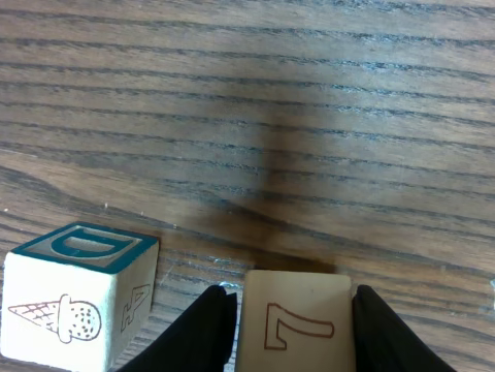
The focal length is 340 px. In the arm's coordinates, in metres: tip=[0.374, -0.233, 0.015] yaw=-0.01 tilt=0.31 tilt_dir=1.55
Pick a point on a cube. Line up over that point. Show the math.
Cube: pixel (297, 321)
Spot straight below the gripper: (278, 305)
Offset right in the image ≈ 0.005 m
Offset up in the image ≈ 0.002 m
Image right, in the arm's axes = (cos(yaw), sin(yaw)) = (cos(-0.01), sin(-0.01)) = (1.000, -0.010)
Image up, in the arm's axes = (-sin(yaw), cos(yaw)) = (0.010, 1.000)
Move = offset right × image right + offset up × image up = 0.005 × (1.000, -0.010) + 0.002 × (0.010, 1.000) = (0.005, 0.002) m
Target = tip + move = (0.374, -0.233) + (0.005, 0.002) = (0.379, -0.231) m
Length of the move = √(0.005² + 0.002²) = 0.005 m
Lined up before moving (within 0.02 m)? 0.005 < 0.02, so yes
